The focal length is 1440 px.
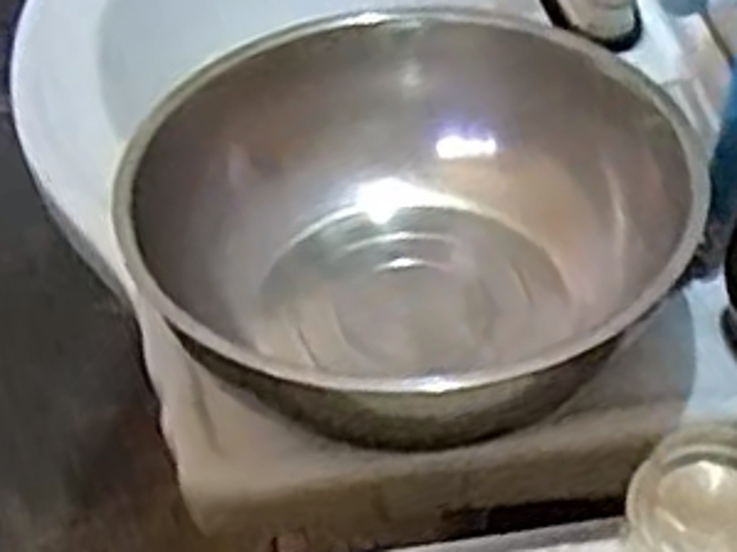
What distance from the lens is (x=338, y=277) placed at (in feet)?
2.963

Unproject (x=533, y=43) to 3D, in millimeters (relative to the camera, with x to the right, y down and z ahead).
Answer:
(97, -137, 856)

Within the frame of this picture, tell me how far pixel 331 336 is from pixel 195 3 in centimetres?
38.6

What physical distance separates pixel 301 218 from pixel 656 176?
0.232m

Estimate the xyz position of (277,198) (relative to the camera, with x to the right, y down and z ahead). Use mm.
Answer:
(-57, -49, 902)

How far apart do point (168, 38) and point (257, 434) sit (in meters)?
0.480

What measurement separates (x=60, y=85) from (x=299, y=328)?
38.8 cm

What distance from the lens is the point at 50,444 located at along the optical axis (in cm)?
188.8

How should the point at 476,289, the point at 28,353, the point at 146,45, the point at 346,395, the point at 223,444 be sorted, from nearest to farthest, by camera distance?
1. the point at 346,395
2. the point at 223,444
3. the point at 476,289
4. the point at 146,45
5. the point at 28,353

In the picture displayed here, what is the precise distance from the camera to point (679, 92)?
3.324ft

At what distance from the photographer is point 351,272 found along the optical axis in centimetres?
90.3

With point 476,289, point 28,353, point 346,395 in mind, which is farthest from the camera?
point 28,353

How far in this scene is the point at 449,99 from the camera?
0.885m

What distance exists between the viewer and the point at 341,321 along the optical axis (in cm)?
89.3

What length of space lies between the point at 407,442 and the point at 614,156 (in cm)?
20.5

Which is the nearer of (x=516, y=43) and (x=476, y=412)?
(x=476, y=412)

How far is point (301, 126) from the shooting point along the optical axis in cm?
90.4

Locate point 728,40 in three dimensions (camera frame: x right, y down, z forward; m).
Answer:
(0.203, -0.133, 0.830)

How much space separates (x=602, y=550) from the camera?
70.3cm

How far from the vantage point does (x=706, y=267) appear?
34.34 inches

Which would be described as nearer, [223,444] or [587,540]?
[587,540]

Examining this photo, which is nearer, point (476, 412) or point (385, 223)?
point (476, 412)

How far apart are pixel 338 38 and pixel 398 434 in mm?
293
